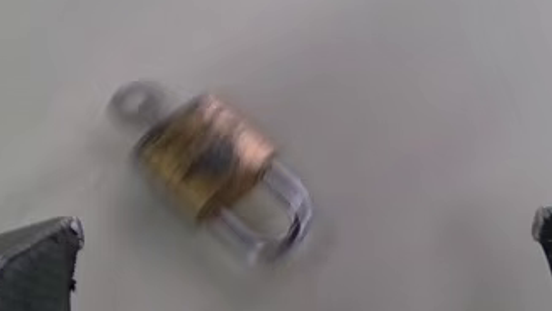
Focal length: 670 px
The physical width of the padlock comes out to 25 mm.
